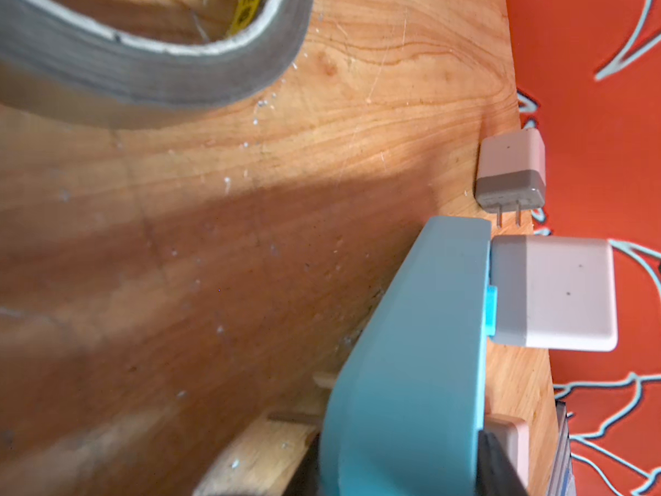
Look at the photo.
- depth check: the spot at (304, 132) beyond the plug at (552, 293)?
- Nope
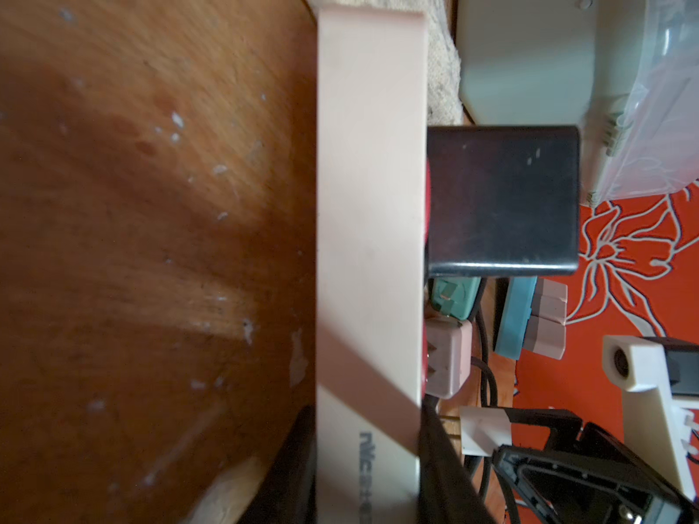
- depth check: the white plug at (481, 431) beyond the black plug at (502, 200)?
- Yep
